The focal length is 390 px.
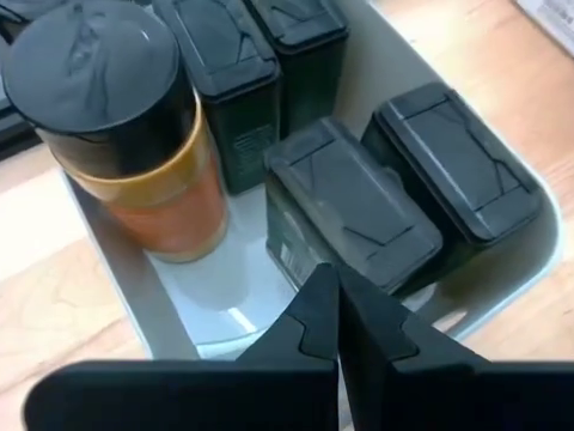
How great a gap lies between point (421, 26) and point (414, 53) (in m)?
0.140

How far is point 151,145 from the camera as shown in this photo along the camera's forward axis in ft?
0.343

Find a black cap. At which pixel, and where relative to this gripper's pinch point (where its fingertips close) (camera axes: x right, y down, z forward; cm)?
[115,126], offset (-5.4, -4.1, -1.6)

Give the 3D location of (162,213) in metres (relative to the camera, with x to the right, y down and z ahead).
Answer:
(-0.044, -0.001, 0.138)

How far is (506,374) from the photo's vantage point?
33 mm

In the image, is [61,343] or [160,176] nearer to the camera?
[160,176]

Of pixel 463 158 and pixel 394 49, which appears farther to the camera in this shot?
pixel 394 49

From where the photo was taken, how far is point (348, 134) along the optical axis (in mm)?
128

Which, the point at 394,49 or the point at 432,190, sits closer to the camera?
the point at 432,190

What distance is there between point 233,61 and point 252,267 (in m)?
0.098

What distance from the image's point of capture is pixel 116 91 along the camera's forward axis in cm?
9.6

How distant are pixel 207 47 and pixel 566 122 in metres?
0.220

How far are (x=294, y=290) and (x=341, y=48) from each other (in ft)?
0.359

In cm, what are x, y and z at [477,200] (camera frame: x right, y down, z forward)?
(5.8, -0.5, 11.5)

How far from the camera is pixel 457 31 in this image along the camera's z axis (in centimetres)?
25.7

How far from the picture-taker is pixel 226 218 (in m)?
0.193

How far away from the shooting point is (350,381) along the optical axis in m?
0.082

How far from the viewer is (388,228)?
0.113m
